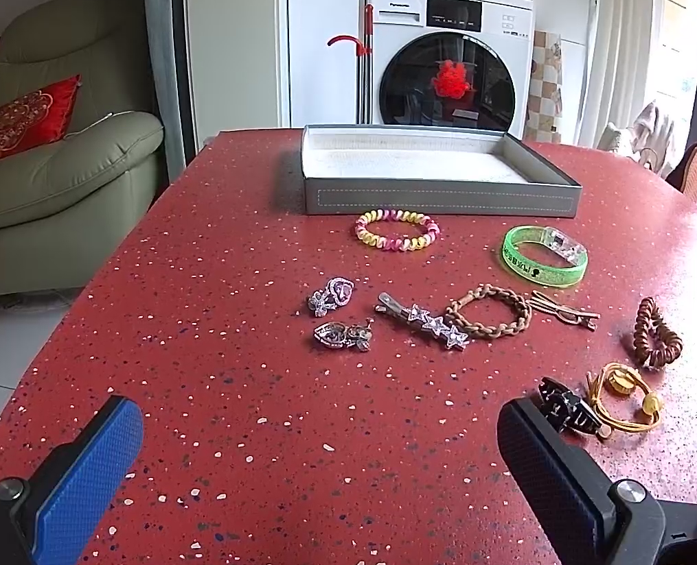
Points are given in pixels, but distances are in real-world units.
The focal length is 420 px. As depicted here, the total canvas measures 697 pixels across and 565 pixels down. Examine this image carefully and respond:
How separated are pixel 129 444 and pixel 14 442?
15.1 cm

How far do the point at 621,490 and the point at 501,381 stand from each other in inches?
6.43

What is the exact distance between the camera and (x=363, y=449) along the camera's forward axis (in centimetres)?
18.9

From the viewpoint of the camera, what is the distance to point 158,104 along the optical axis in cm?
116.9

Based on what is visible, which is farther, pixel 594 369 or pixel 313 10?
pixel 313 10

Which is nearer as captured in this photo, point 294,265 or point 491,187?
point 294,265

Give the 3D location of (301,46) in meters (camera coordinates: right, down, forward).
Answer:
(-0.149, -0.816, 1.294)

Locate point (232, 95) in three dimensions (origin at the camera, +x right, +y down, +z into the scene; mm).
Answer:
(-326, -537, 1096)

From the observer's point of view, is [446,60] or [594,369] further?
[446,60]

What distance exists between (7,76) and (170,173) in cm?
94.0

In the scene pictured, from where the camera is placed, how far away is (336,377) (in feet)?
0.746

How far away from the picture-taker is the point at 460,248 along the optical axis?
0.347 meters

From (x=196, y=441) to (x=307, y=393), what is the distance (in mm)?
63

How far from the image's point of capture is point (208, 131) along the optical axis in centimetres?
115.6

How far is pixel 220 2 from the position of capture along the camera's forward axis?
93.4cm

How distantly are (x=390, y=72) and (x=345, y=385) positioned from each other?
134.6 centimetres

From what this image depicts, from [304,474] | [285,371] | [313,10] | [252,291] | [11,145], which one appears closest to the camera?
[304,474]

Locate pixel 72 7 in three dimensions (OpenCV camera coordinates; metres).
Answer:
(-1.068, -1.095, 1.141)

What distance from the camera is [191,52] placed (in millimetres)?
1012

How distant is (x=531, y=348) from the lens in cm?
24.8

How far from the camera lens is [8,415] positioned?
18.0cm

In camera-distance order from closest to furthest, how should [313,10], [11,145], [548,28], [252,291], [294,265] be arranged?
[252,291]
[294,265]
[11,145]
[313,10]
[548,28]

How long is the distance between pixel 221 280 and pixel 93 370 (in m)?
0.118
